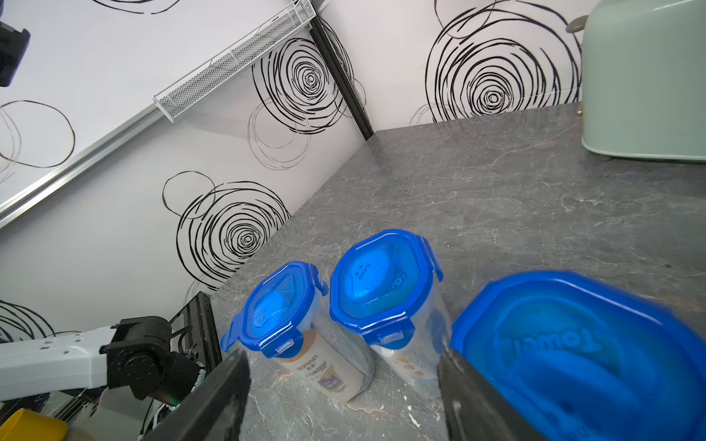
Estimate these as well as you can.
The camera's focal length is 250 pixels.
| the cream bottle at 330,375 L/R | left |
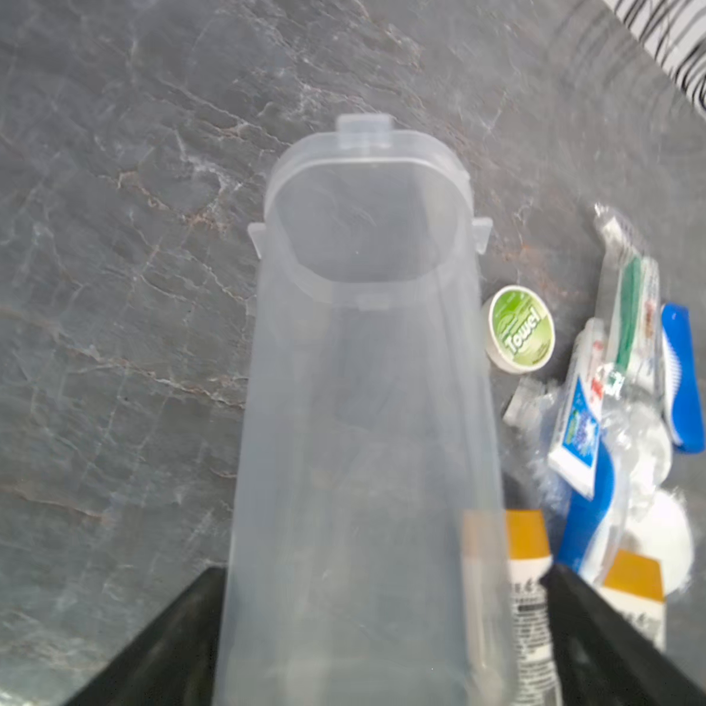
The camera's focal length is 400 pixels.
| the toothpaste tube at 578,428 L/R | right |
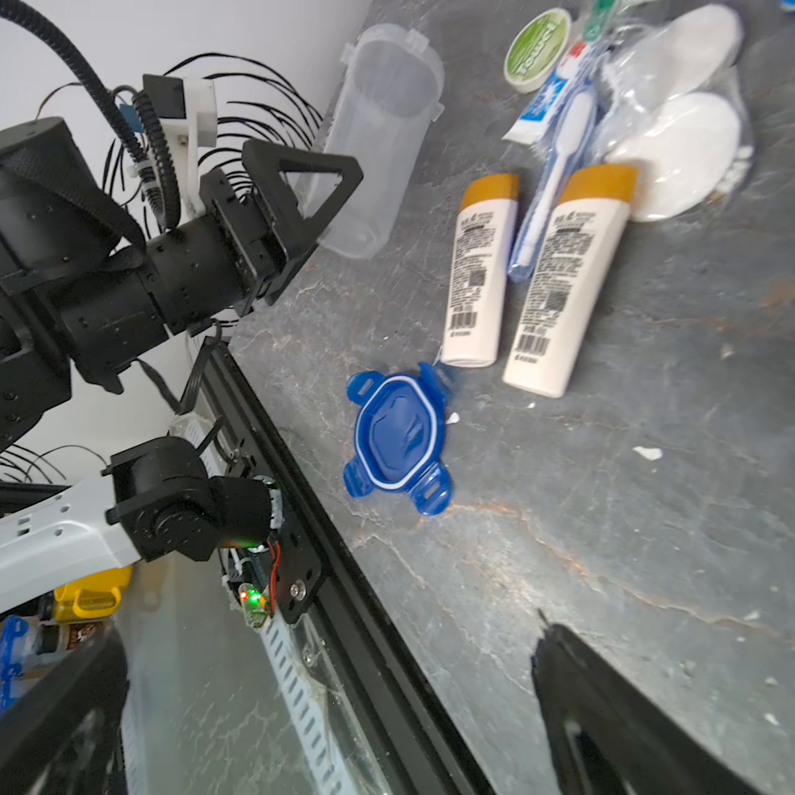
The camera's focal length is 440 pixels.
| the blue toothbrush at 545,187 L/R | right |
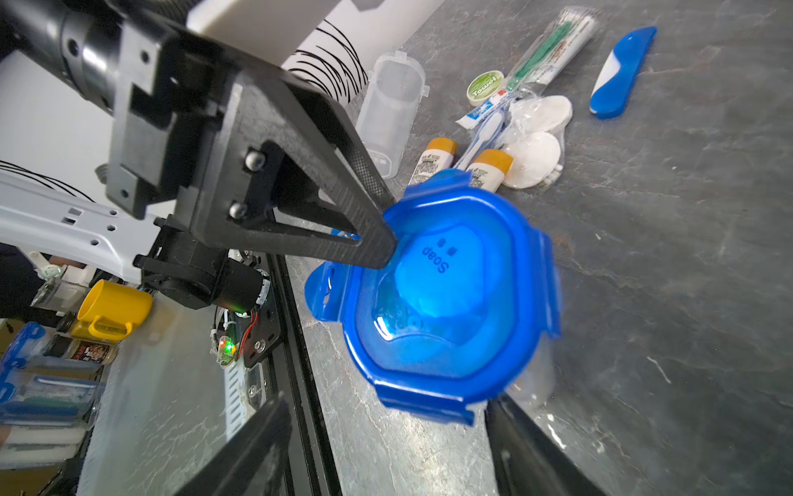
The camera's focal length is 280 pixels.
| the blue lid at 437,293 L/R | right |
